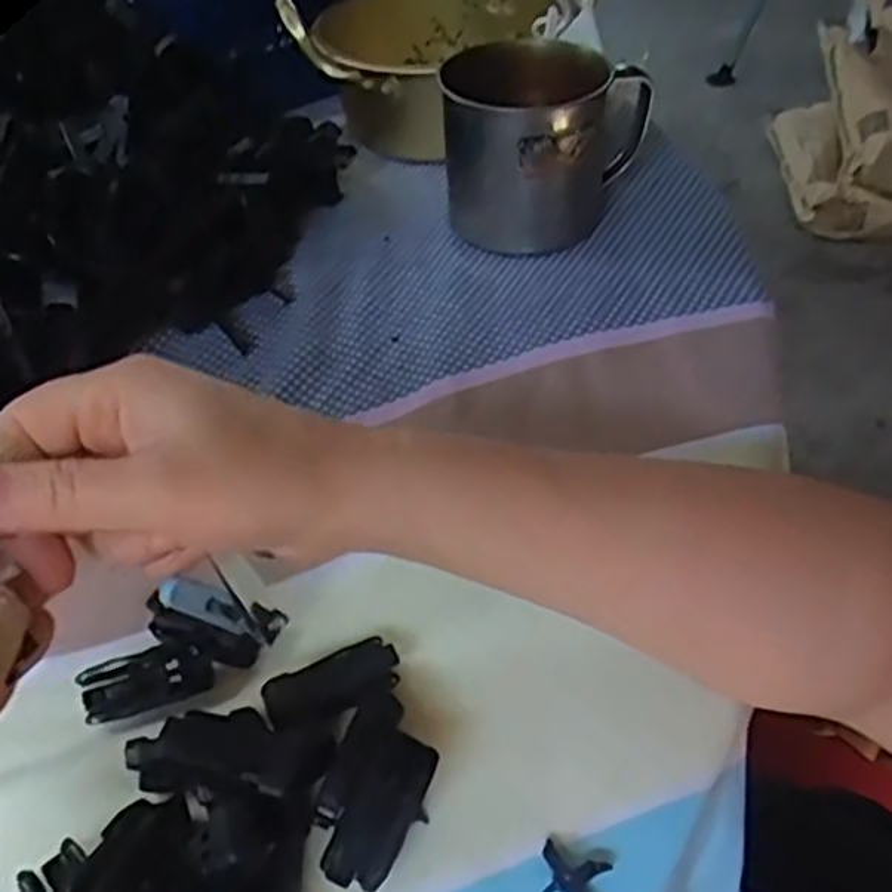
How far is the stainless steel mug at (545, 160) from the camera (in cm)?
51.7
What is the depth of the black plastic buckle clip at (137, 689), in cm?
33.6
